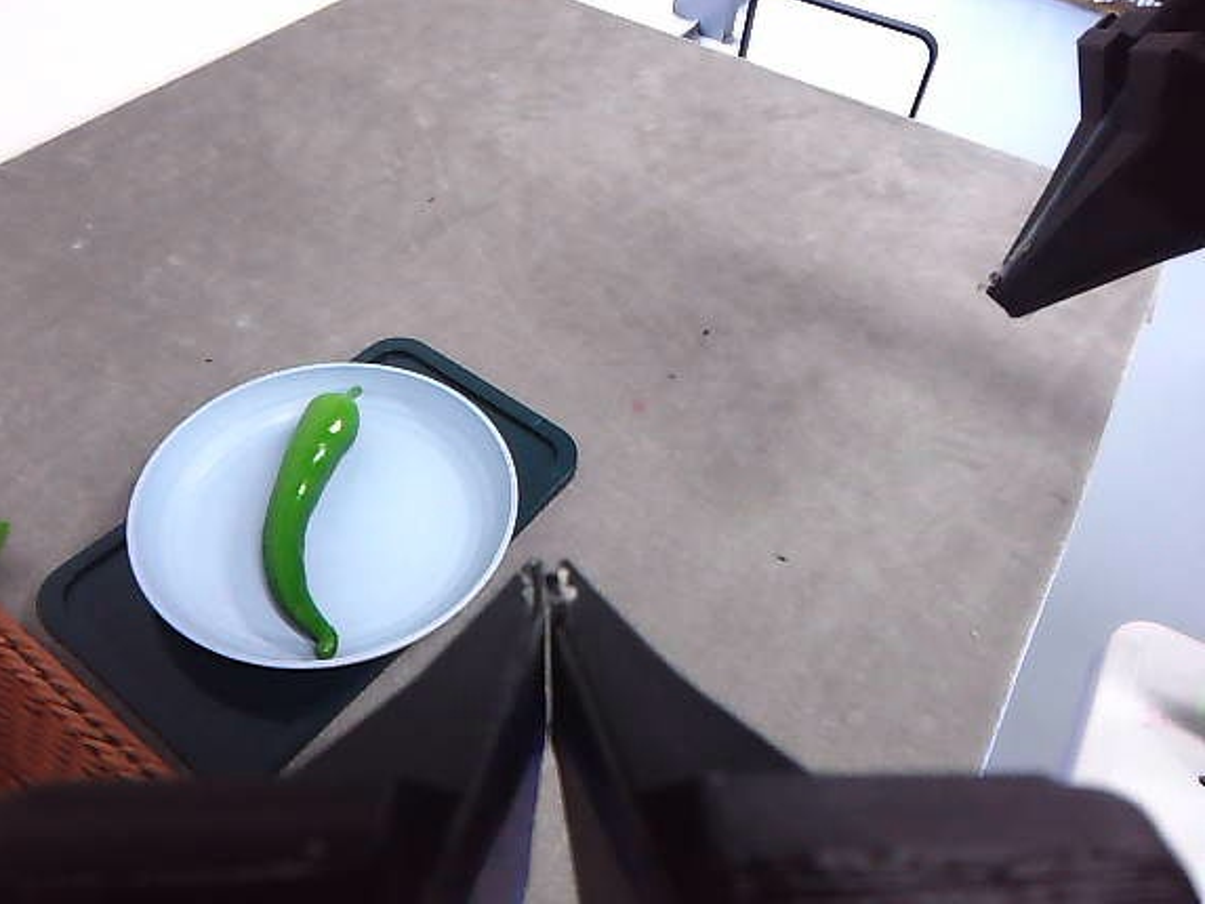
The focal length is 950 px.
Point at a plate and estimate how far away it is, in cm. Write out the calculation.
Position in the image: (413, 520)
Edges: (133, 563), (513, 468)
Size in the image = √((513 − 133)² + (563 − 468)²) = 392 px
Actual size ≈ 20.3 cm
Depth = focal length × actual size ÷ size in the image = 950 × 20.3 ÷ 392 = 49.2 cm
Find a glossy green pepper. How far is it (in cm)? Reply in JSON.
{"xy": [329, 425], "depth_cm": 54.8}
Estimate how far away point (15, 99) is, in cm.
73.8
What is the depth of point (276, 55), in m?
0.887
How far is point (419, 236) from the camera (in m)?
0.717
